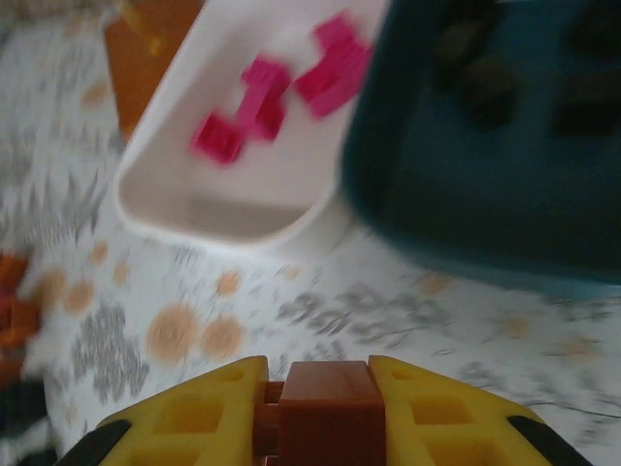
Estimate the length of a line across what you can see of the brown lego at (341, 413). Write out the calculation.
True size ≈ 1.8 cm
Edges: (278, 413), (384, 413)
Size in the image = 384 - 278 = 106 px
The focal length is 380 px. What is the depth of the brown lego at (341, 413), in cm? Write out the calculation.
Depth = focal length × true size / size in the image = 380 × 1.8 / 106 = 6.5 cm
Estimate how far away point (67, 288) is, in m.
0.321
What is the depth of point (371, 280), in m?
0.235
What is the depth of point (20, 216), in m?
0.387
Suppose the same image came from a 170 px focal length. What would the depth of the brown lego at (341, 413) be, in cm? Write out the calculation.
Depth = focal length × true size / size in the image = 170 × 1.8 / 106 = 2.9 cm
